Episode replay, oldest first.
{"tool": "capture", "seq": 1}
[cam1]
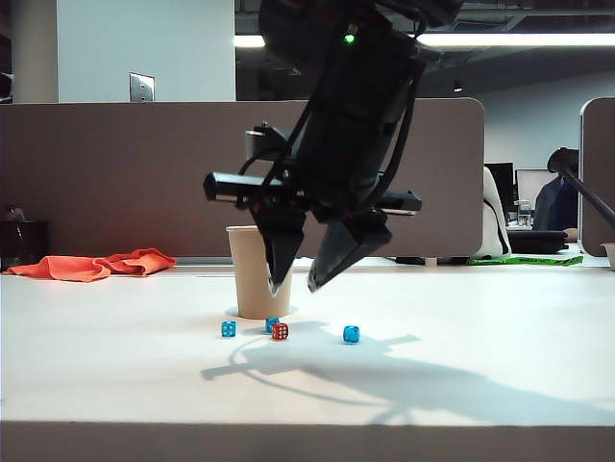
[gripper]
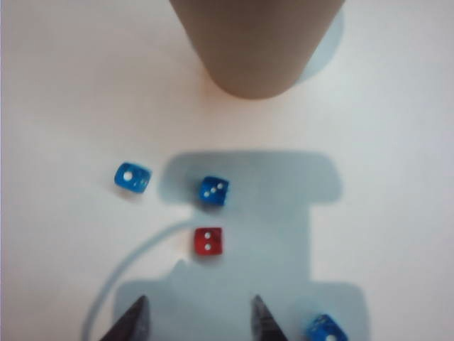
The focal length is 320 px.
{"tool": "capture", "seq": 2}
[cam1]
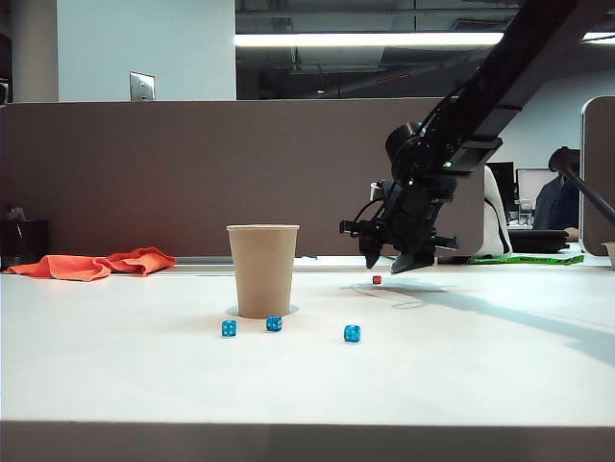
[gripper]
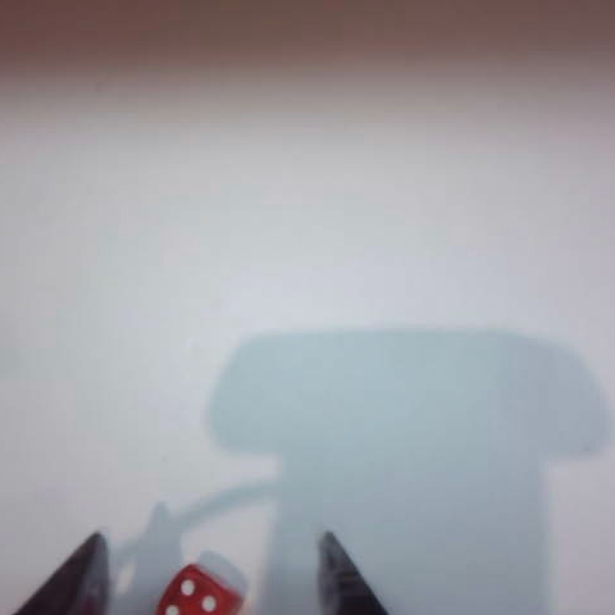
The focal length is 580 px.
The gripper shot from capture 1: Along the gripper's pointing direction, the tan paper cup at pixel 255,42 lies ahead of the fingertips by 5 cm.
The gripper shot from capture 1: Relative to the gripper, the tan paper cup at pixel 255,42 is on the right.
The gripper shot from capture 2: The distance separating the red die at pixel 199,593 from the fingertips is 2 cm.
